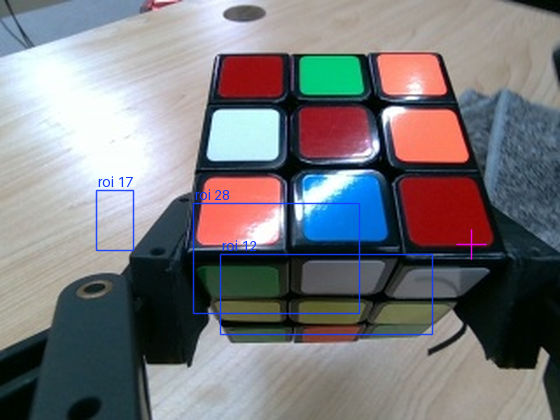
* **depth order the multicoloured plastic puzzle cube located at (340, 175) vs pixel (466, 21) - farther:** pixel (466, 21)
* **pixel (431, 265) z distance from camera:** 70 mm
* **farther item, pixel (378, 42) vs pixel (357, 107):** pixel (378, 42)
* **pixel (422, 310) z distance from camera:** 88 mm
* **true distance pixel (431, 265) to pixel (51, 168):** 269 mm
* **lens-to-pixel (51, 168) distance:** 262 mm
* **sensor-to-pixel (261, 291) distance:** 80 mm
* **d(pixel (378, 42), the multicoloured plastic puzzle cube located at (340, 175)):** 354 mm
